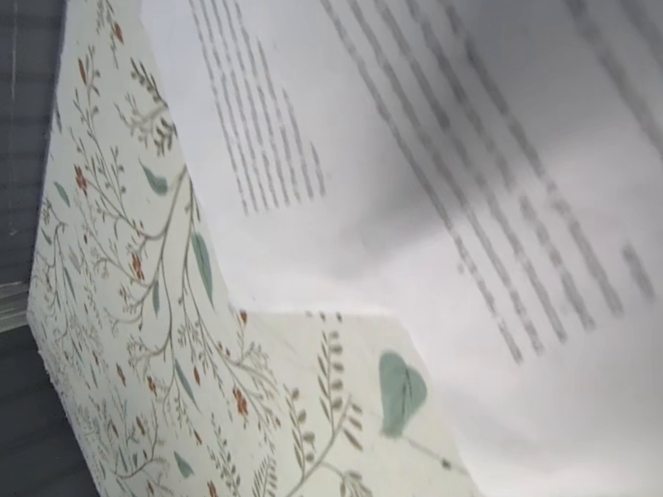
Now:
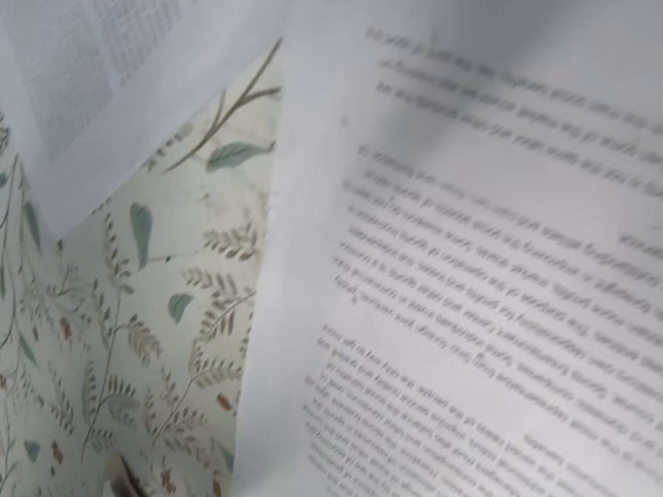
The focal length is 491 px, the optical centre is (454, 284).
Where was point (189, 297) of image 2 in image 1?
out of view
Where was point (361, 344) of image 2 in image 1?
out of view
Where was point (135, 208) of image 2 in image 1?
[393, 361]
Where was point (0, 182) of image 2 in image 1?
[158, 187]
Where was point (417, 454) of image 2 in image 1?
out of view
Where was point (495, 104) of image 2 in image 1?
out of view
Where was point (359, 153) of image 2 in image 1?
out of view
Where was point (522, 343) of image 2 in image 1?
out of view
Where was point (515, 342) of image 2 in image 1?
out of view
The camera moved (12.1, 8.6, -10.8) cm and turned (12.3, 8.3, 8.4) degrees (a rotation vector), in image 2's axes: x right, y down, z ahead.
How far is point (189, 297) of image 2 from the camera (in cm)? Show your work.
Match in image 1: out of view, so can't triangulate
Depth ≈ 22.6 cm
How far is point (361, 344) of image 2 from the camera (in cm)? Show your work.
Match in image 1: out of view, so can't triangulate
Depth ≈ 17.6 cm
